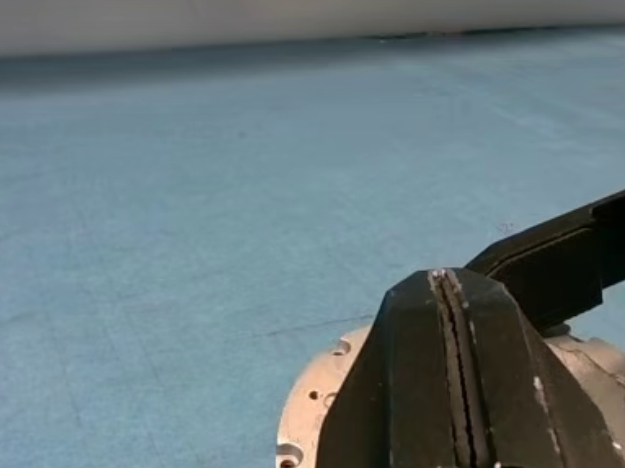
Which one is deeper in the image, point 545,421 or point 203,317?
(a) point 545,421
(b) point 203,317
(b)
point 164,372 further from lens than point 601,49
(a) Yes
(b) No
(b)
From the camera, how far is point 557,460?
(a) 9 centimeters
(b) 6 centimeters
(c) 15 centimeters
(b)
Need depth of point 330,452 from the camera.
(a) 13 centimeters
(b) 7 centimeters
(c) 4 centimeters
(b)
